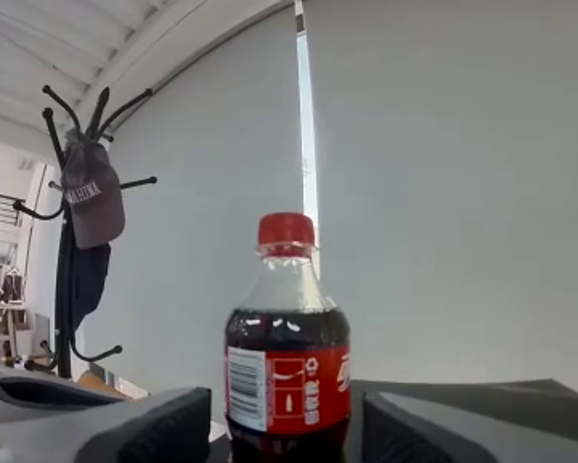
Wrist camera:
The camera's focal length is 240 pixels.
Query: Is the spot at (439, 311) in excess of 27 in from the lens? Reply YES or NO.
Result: NO
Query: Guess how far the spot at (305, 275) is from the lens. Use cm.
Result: about 11.0 cm
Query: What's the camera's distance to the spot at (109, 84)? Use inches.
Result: about 58.5 in
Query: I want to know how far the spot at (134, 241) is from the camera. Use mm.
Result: about 1125 mm
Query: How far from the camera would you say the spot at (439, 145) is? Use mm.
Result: about 559 mm
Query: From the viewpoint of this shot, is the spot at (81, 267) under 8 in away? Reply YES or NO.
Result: NO
